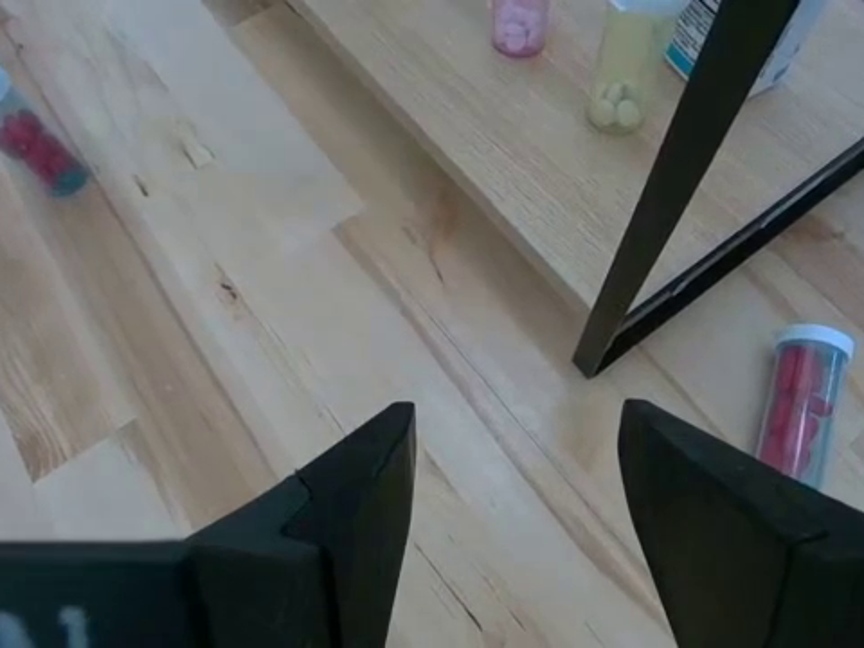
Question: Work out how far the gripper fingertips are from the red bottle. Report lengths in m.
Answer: 0.159 meters.

